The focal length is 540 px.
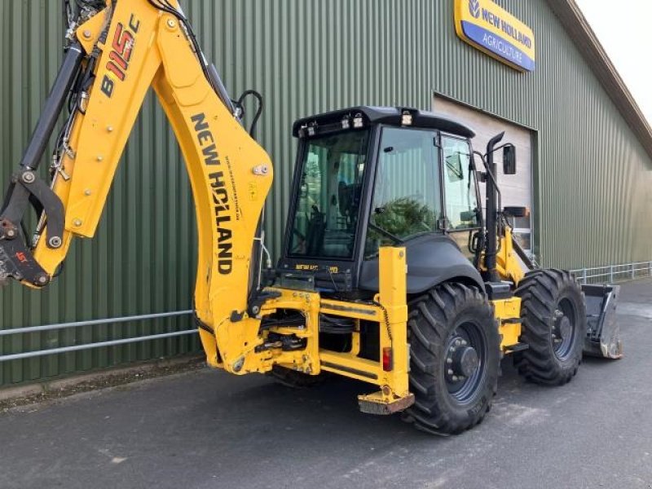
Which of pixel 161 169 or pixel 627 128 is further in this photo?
pixel 627 128

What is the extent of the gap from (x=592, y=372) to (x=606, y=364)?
51 centimetres

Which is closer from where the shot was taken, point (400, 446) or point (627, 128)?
point (400, 446)

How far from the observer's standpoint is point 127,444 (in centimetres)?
420

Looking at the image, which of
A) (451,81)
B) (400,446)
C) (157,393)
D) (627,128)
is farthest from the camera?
(627,128)

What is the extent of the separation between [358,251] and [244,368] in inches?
49.6

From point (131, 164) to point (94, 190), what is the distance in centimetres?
303

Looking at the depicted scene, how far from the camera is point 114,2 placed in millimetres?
3492

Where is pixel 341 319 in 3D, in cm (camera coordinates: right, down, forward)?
(13, 60, 436)

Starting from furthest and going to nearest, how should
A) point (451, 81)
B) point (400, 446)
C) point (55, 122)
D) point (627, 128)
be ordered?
point (627, 128) → point (451, 81) → point (400, 446) → point (55, 122)

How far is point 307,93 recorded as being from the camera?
329 inches

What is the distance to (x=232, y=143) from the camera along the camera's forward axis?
393 cm

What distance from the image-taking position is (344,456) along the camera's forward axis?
3943 millimetres

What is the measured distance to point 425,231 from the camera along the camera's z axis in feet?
15.3

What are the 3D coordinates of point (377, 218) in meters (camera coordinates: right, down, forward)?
(0.42, -0.21, 4.42)

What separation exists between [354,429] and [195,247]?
3.47 metres

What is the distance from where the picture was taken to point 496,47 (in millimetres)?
12594

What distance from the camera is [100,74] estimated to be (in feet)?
11.1

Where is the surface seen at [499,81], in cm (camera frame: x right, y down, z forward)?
(418, -394, 1306)

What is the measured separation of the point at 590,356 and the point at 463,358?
3568 millimetres

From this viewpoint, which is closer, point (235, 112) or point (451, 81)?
point (235, 112)

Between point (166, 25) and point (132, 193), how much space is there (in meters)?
2.98

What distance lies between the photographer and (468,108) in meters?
12.3
